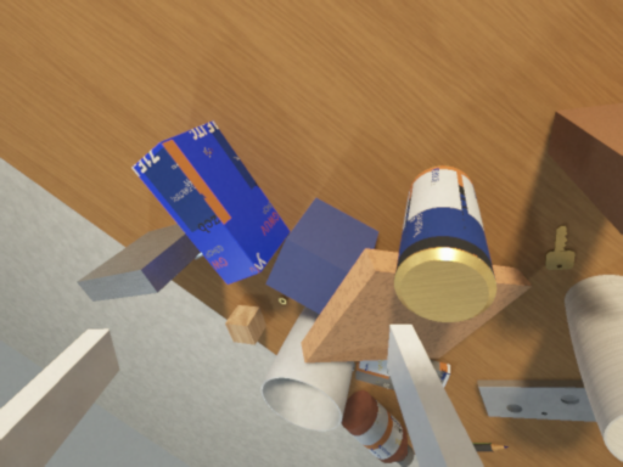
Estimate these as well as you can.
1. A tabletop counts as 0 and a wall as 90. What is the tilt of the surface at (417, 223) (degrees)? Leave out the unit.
90
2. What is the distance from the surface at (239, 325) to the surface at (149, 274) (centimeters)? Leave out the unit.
16
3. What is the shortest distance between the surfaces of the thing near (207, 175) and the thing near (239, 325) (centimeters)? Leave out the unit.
11
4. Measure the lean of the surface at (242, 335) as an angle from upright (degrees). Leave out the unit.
89
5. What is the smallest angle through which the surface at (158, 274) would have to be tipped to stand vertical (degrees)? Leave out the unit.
0
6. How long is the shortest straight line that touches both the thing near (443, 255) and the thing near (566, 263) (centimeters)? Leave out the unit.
7
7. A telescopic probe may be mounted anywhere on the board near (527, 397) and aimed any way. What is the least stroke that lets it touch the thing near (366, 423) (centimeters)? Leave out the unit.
12
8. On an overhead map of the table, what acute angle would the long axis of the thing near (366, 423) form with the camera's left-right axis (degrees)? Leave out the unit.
45
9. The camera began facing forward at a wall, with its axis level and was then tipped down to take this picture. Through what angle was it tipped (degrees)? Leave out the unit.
53
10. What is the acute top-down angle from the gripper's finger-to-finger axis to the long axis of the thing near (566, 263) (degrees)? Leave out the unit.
74
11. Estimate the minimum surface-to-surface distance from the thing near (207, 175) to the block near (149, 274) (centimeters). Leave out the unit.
4
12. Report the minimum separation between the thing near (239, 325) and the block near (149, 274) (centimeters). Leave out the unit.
11
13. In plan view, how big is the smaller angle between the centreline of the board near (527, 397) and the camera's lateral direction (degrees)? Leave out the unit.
26
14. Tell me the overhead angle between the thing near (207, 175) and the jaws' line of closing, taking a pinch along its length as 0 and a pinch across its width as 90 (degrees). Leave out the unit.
57
